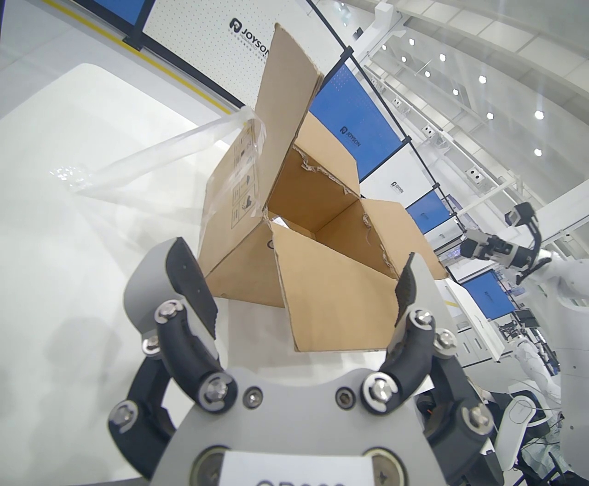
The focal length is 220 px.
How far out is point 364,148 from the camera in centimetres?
300.7

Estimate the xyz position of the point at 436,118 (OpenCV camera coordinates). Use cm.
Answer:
(332.0, -302.8, 512.3)

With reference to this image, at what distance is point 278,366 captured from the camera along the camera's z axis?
31.0 cm

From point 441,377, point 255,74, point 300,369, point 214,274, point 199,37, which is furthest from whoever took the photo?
point 255,74

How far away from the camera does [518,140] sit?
14.389 feet

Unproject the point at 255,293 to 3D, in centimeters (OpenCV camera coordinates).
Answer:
(-6.2, 7.2, 31.4)

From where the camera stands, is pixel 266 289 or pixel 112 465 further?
pixel 266 289

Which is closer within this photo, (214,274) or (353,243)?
(214,274)

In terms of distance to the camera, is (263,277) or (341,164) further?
(341,164)

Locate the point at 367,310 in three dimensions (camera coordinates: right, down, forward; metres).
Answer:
(0.075, 0.073, 0.239)

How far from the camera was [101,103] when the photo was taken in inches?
13.61

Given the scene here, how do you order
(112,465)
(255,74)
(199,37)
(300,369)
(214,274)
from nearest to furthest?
1. (112,465)
2. (214,274)
3. (300,369)
4. (199,37)
5. (255,74)

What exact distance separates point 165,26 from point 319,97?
1.50 meters

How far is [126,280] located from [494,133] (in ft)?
23.02

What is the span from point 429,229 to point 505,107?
2965mm

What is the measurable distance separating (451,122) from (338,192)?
21.015 ft

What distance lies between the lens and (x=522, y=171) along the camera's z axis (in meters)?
4.51

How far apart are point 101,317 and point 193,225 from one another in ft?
0.58

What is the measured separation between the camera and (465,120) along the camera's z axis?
493.4cm

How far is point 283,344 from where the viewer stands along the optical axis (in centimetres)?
33.7

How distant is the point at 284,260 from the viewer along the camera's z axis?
0.19 metres

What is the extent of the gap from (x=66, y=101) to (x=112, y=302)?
0.33 metres

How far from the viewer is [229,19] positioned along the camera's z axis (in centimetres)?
167.1
